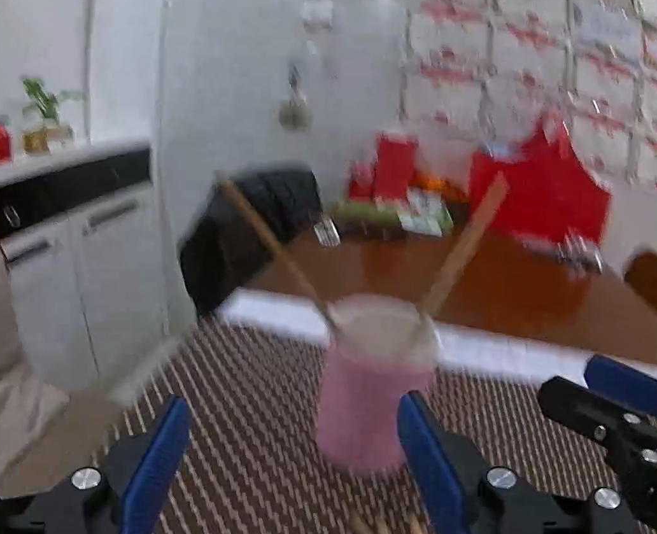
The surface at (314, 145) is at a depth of 48.2 inches.
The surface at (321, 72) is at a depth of 44.7 inches.
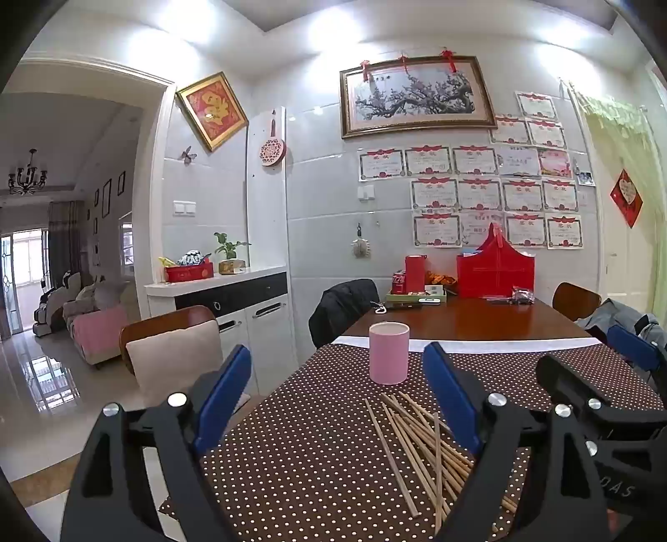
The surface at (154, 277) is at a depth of 43.9 inches.
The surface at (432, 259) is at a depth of 54.8 inches.
